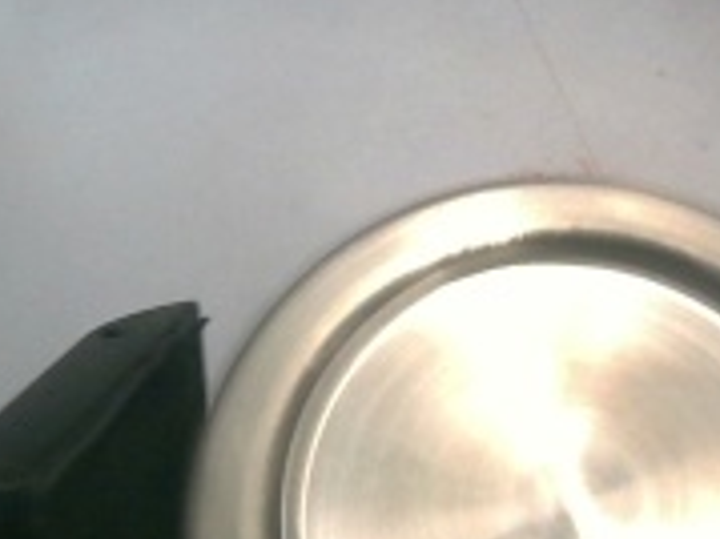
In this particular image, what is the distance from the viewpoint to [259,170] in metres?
0.129

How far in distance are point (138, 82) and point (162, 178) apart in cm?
2.0

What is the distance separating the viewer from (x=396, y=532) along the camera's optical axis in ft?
0.235

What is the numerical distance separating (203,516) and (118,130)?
0.078m

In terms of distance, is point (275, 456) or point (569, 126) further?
point (569, 126)

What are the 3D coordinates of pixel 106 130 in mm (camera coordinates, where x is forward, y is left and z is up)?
(136, 37, 21)

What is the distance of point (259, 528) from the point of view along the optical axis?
0.072m

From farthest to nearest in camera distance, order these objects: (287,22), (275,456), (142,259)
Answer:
(287,22) > (142,259) > (275,456)

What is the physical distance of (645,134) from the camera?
12.4cm

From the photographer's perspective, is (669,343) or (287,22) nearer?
(669,343)

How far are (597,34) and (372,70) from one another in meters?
0.036

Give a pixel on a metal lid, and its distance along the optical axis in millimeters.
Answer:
(577, 500), 71 millimeters

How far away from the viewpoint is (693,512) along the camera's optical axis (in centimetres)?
6.9

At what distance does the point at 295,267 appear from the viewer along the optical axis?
0.119m

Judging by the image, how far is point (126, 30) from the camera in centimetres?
14.6

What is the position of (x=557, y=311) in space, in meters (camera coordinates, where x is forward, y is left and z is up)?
(0.081, -0.019, -0.004)

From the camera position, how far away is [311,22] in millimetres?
143

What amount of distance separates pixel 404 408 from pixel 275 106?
2.73 inches
